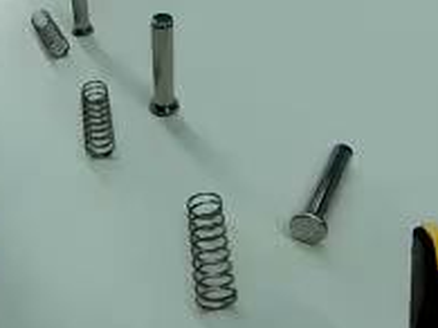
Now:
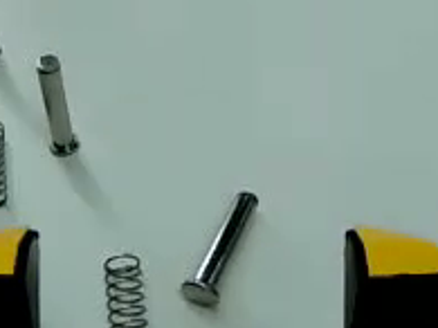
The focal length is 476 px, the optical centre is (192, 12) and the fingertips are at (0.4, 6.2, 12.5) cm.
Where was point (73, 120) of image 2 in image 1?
[170, 87]
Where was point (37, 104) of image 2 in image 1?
[134, 71]
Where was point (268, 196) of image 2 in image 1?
[360, 152]
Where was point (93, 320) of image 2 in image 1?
[182, 257]
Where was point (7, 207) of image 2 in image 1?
[113, 158]
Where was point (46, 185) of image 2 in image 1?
[149, 140]
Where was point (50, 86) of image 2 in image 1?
[162, 42]
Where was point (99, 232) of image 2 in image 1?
[205, 181]
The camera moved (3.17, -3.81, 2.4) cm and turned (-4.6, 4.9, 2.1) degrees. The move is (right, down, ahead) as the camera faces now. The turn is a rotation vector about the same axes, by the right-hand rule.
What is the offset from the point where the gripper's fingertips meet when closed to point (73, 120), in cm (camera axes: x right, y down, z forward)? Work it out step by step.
Match in image 1: (170, 87)
Lens distortion: small
With the camera's turn undone = (170, 87) rotated by (4.6, -4.9, -2.1) degrees = (131, 50)
Shift in y = 50 − 120 = -70 px
Pixels from centre = 50 − 12 = 38 px
Depth = (focal length × move down − pixels from centre × move ahead) / shift = (476 × (-3.81) − 38 × 2.4) / (-70) = (-1813.56 − 91.2) / (-70) = -1904.76 / (-70) = 27.2 cm
Right of the camera ≈ -7.1 cm
Down from the camera ≈ 6.4 cm
From the fingertips = (right, down, depth) − fingertips = (-7.1, 6.4, 27.2) − (0.4, 6.2, 12.5) = (-7.5, 0.2, 14.7) cm
Would closing now pinch that exact spot? no
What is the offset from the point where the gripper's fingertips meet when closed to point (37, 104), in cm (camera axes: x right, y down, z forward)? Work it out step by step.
Match in image 1: (134, 71)
Lens distortion: noticeable, but triangulation still works here
With the camera's turn undone = (134, 71) rotated by (4.6, -4.9, -2.1) degrees = (94, 36)
Shift in y = 36 − 104 = -68 px
Pixels from centre = 36 − 12 = 24 px
Depth = (focal length × move down − pixels from centre × move ahead) / shift = (476 × (-3.81) − 24 × 2.4) / (-68) = (-1813.56 − 57.6) / (-68) = -1871.16 / (-68) = 27.5 cm
Right of the camera ≈ -9.5 cm
Down from the camera ≈ 5.6 cm
From the fingertips = (right, down, depth) − fingertips = (-9.5, 5.6, 27.5) − (0.4, 6.2, 12.5) = (-9.9, -0.6, 15.0) cm
Would closing now pinch that exact spot? no
